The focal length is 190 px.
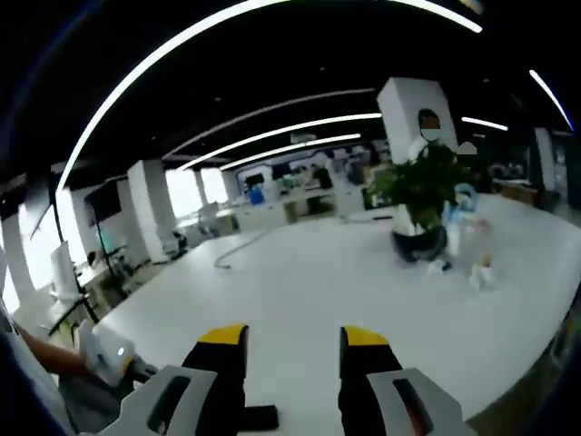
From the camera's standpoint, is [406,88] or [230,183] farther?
[230,183]

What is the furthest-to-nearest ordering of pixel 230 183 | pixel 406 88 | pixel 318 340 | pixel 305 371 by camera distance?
1. pixel 230 183
2. pixel 406 88
3. pixel 318 340
4. pixel 305 371

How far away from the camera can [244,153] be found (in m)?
5.363

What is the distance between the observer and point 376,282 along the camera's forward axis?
0.424 m

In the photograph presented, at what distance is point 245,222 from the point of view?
3073 mm

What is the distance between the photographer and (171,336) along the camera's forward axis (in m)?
0.359

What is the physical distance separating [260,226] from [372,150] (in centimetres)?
427.2

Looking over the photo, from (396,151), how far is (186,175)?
5.778 m

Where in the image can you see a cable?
(238, 249)

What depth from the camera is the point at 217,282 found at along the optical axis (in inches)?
24.78

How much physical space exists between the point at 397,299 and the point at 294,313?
22.5 cm

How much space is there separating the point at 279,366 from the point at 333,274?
1.010 feet

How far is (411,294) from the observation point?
1.118 ft

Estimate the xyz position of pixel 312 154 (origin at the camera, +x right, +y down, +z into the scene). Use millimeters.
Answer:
(606, -2322, 5200)

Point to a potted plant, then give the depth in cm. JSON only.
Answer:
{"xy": [419, 205], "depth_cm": 45.8}

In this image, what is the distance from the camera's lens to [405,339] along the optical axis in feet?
0.798

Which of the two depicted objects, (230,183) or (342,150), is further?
(230,183)

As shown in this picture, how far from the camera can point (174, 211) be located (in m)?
4.565

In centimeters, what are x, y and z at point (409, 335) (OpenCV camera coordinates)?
(19.9, 17.0, 24.6)
